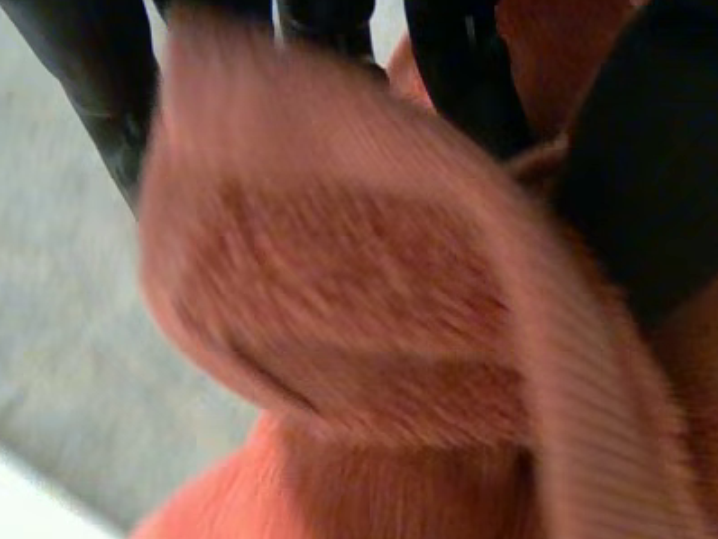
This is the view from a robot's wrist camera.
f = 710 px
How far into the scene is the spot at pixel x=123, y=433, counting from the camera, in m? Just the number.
0.502
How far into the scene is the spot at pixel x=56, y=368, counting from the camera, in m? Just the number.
0.491
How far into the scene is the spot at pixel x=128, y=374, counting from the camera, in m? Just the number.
0.500
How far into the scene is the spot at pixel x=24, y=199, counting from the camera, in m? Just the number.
0.479
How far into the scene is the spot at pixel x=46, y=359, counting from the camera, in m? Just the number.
0.489
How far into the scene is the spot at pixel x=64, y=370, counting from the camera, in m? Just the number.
0.492
